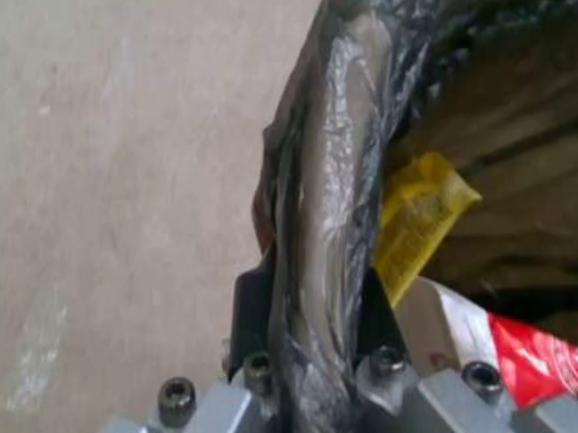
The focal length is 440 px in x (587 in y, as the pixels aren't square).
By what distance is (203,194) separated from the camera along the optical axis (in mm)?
624

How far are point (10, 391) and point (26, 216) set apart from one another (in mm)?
182

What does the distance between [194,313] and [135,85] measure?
332 mm

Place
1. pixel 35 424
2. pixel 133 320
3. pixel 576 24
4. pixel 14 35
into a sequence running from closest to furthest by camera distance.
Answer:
pixel 576 24
pixel 35 424
pixel 133 320
pixel 14 35

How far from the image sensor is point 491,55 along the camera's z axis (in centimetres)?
16.5

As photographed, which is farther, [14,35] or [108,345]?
[14,35]

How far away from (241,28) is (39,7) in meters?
0.36

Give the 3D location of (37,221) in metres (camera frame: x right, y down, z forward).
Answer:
(-0.328, 0.005, 0.547)

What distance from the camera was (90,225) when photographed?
1.840ft

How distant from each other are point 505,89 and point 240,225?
1.510 ft

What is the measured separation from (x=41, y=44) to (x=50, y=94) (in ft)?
0.32

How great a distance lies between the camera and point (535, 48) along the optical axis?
16.5cm

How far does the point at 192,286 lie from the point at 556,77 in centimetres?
45.1

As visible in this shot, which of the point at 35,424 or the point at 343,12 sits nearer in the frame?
the point at 343,12

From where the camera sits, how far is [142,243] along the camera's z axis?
0.56m

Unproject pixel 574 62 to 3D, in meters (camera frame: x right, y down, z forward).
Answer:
(0.105, -0.042, 0.169)

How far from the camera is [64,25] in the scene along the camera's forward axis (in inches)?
29.20

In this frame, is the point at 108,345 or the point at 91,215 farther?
the point at 91,215

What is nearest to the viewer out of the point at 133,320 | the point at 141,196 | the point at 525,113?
the point at 525,113

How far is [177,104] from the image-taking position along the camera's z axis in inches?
27.55

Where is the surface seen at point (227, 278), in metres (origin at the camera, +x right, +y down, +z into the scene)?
(-0.081, 0.060, 0.561)

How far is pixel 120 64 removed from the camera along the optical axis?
721mm

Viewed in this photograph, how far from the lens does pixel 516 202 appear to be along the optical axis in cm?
20.8
